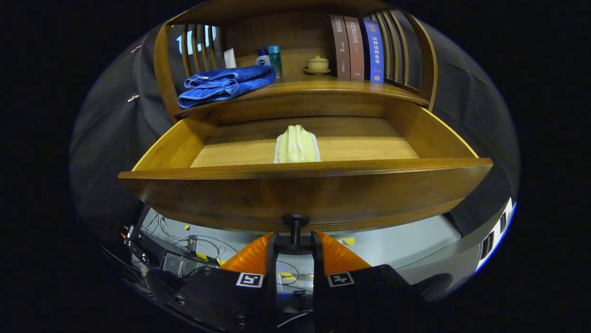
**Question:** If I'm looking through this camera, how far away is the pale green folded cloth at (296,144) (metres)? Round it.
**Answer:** roughly 0.21 m

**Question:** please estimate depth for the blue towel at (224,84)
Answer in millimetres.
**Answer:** roughly 220 mm

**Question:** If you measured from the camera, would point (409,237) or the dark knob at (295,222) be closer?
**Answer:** the dark knob at (295,222)

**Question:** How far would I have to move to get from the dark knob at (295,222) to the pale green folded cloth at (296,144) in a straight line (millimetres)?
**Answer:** roughly 123 mm

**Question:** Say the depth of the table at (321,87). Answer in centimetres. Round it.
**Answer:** roughly 22 cm

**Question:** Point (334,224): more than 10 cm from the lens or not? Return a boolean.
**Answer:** true

